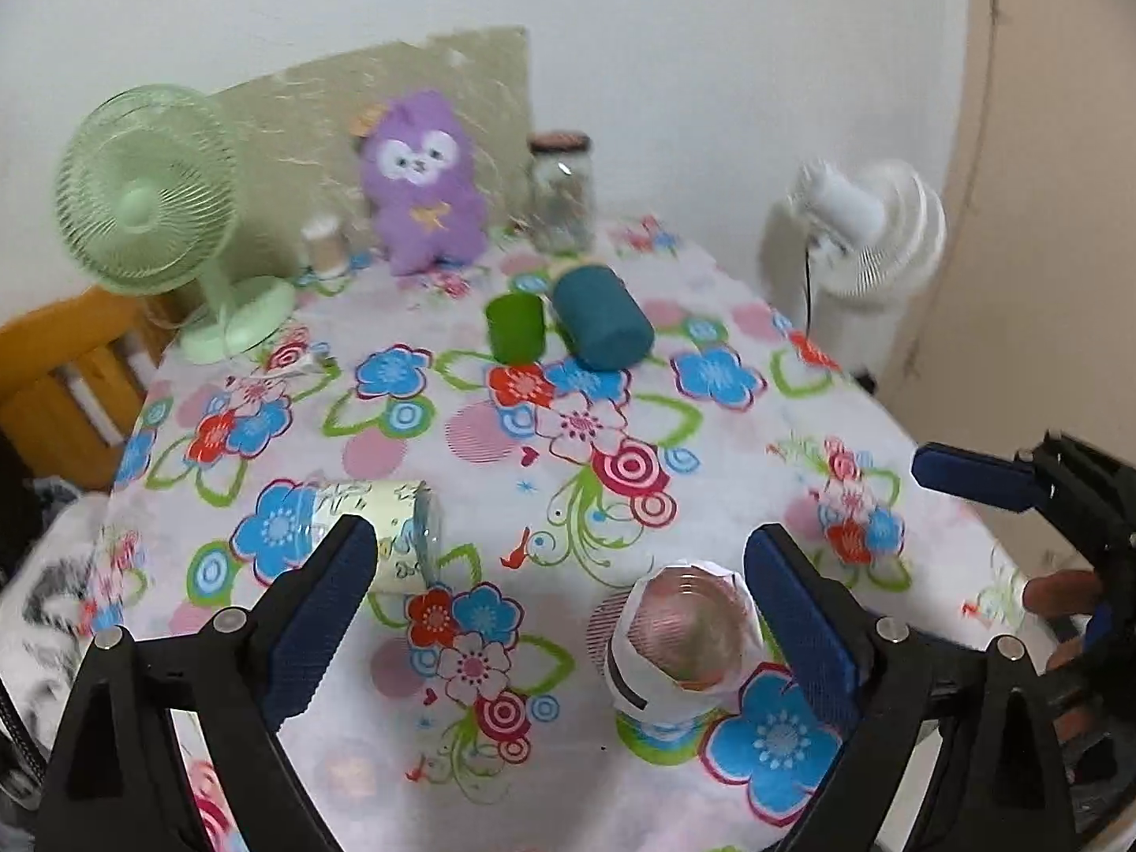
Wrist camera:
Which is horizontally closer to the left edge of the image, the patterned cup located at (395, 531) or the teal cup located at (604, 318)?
the patterned cup
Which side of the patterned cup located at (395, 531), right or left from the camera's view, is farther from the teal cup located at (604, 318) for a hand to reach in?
left
